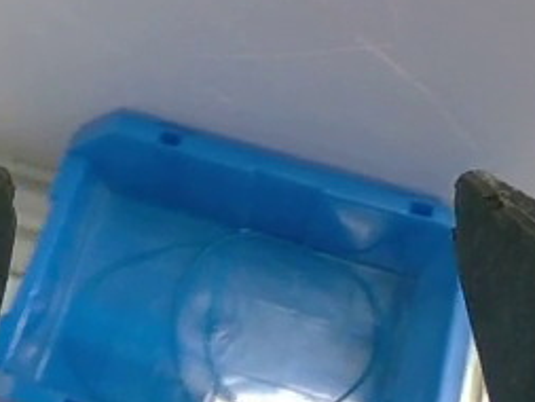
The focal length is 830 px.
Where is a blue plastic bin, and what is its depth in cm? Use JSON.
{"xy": [240, 309], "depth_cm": 50.2}
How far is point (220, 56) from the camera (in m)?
0.35
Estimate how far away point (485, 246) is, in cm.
13.1
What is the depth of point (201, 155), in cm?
43.0
